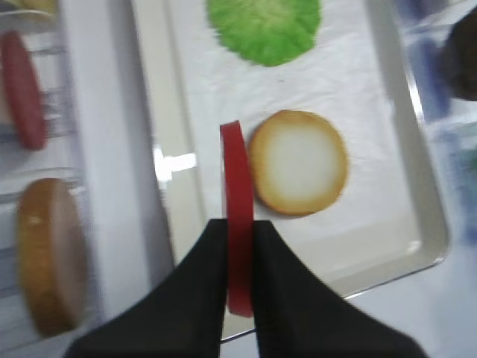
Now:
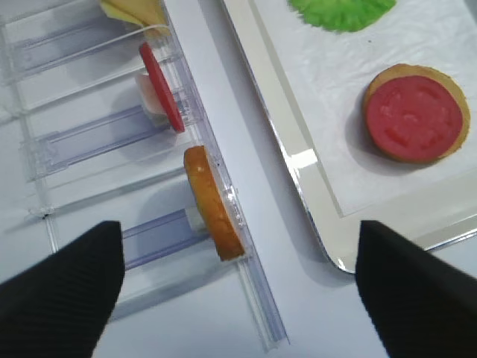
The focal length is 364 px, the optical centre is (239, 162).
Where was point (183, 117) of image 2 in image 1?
[49, 127]
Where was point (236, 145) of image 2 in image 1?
[114, 170]
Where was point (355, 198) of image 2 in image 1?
hidden
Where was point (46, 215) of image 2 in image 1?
out of view
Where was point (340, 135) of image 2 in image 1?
hidden
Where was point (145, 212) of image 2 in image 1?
out of view
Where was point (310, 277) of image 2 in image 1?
hidden
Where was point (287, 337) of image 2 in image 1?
out of view
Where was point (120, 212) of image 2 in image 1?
out of view
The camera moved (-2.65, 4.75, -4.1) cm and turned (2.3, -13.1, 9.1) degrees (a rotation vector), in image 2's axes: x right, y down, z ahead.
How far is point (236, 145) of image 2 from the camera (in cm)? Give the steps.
Match in image 1: (114, 170)
Lens distortion: small
Without the rotation = (114, 170) rotated by (-2.3, 13.1, -9.1) degrees = (205, 196)
Shift in y = 196 − 145 = 51 px
Pixels from centre = 196 − 162 = 34 px
Depth = (focal length × move down − pixels from centre × move ahead) / shift = (364 × 4.75 − 34 × (-4.1)) / 51 = (1729 − (-139.4)) / 51 = 1868.4 / 51 = 36.6 cm
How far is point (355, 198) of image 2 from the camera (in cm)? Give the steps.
Match in image 1: hidden, so can't triangulate
Depth by eye ≈ 34.1 cm
